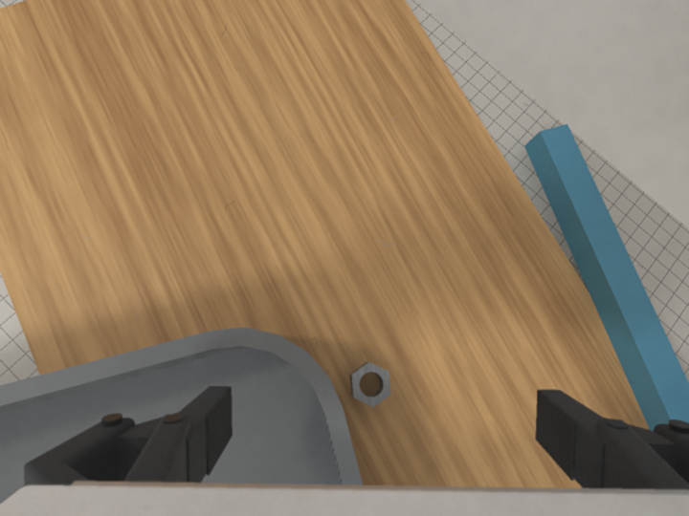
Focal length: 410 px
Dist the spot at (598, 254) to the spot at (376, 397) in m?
0.12

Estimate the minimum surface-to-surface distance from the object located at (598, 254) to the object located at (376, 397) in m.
0.11

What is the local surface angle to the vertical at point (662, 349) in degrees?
90

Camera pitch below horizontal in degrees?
76

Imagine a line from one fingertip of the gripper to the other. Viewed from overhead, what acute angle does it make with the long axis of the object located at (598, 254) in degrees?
71

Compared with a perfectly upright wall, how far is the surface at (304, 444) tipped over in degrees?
90

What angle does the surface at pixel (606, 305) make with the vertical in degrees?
0

